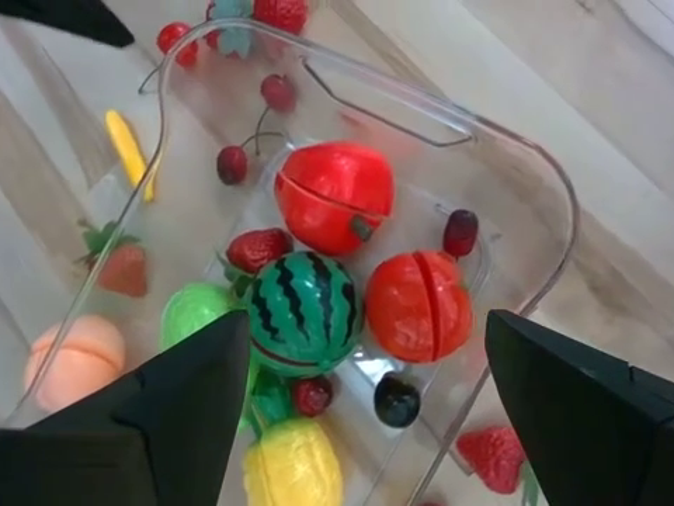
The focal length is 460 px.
Prompt: Could you estimate how far the lime-green fruit @ (x=195, y=315) is from the camera? A rough figure will do. Reply in plain English.
Response: Somewhere near 232 mm.

Prompt: distance camera the red tomato @ (x=420, y=305)
A rough figure will do. Reply in plain English.
Response: 204 mm or so.

Prompt: Please verify whether the lens is less than 130 mm from the striped watermelon @ (x=302, y=312). Yes or no?
Response: No

Prompt: Compute the norm of the vector from the spot at pixel (x=336, y=190) to the striped watermelon @ (x=302, y=312). A rough figure will do. Reply in plain English.
Response: That's roughly 60 mm.

Prompt: Tell me which of the spot at pixel (x=159, y=63) and the red apple @ (x=333, y=197) is more distant from the lens. Reply in plain English.
Response: The spot at pixel (x=159, y=63), it's more distant.

Prompt: What is the distance between the camera and the spot at pixel (x=361, y=241)? A rough figure will do. Reply in plain English.
Response: Roughly 229 mm.

Prompt: Quick one: depth of the spot at pixel (x=635, y=392)? A rough figure will do. Reply in plain English.
Response: Maybe 66 mm.

Prompt: Judging from the image, how far is the spot at pixel (x=159, y=63) from the red tomato @ (x=420, y=305)? A rough figure will do. Reply in plain English.
Response: Straight line: 241 mm.

